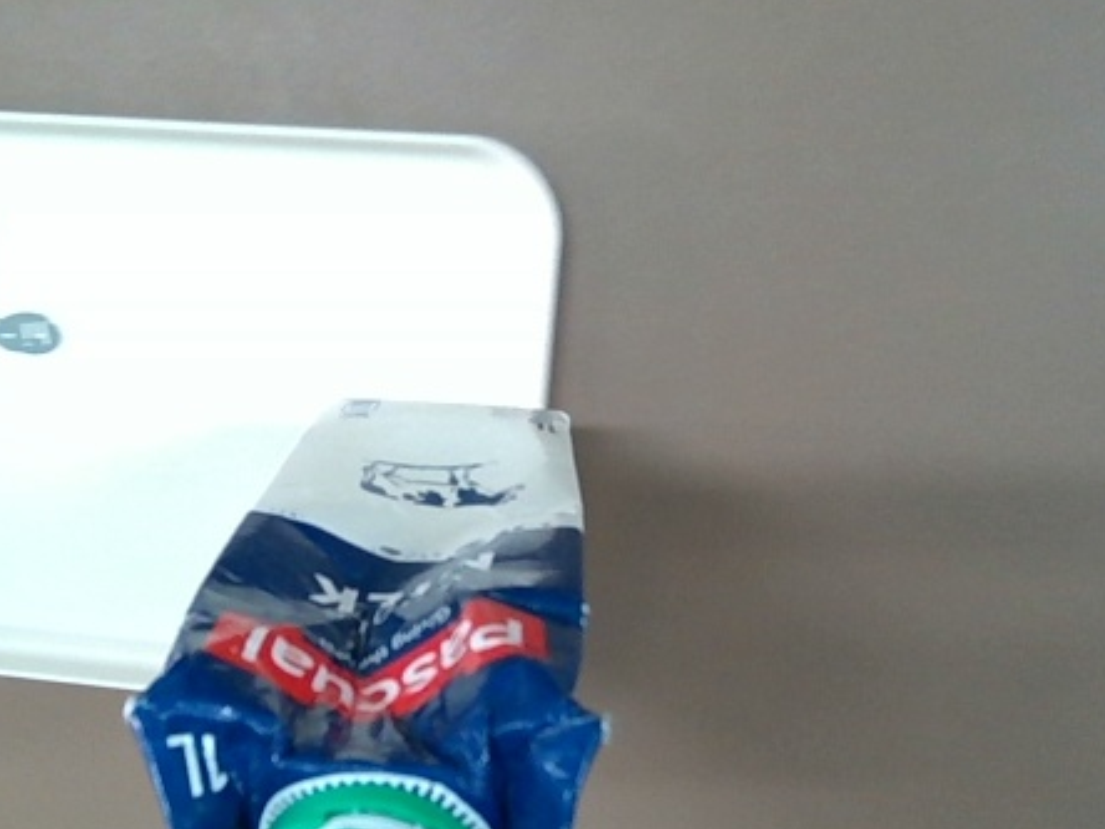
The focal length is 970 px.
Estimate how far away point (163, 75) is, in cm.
34.6
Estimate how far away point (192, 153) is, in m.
0.348
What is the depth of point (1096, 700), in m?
0.369
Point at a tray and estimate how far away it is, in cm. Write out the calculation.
Location: (51, 337)
Edge pixels: (124, 686), (153, 122)
Size in the image = sqrt((153 - 124)^2 + (686 - 122)^2) = 565 px
True size ≈ 22.2 cm
Depth = focal length * true size / size in the image = 970 * 22.2 / 565 = 38.1 cm
